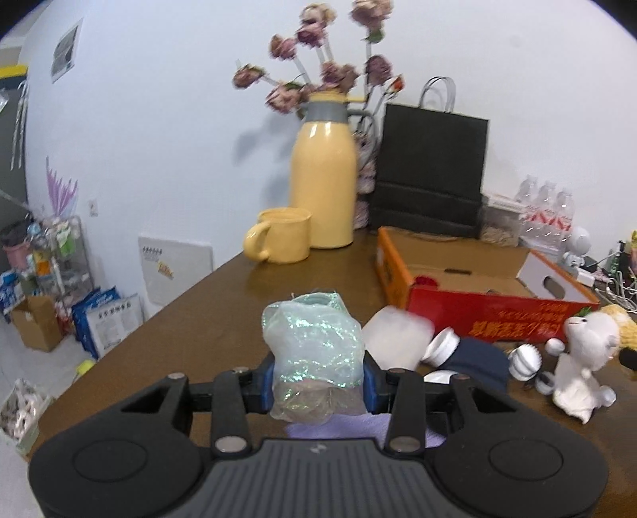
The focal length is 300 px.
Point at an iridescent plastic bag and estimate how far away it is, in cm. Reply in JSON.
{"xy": [315, 340], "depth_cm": 13.0}
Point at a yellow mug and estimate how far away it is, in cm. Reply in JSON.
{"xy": [279, 238], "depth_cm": 48.8}
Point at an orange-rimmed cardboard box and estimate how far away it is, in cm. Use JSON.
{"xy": [501, 275], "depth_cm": 51.3}
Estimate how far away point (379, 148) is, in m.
0.62
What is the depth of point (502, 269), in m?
0.51
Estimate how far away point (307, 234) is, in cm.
51.7
